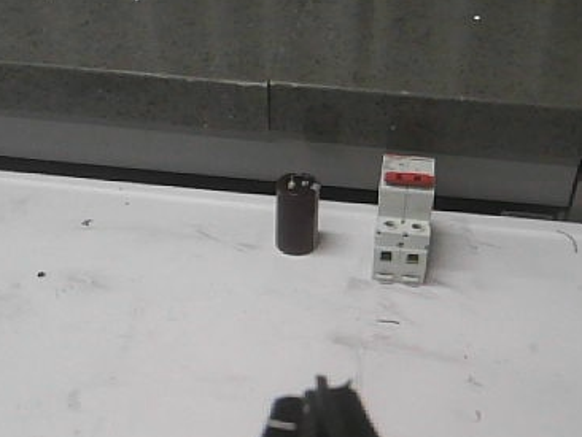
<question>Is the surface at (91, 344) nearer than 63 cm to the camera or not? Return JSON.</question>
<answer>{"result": true}</answer>
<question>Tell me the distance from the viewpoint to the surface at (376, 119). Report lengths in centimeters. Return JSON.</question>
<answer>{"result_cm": 56.0}</answer>
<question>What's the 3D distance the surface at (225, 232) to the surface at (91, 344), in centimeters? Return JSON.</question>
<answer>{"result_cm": 13.8}</answer>
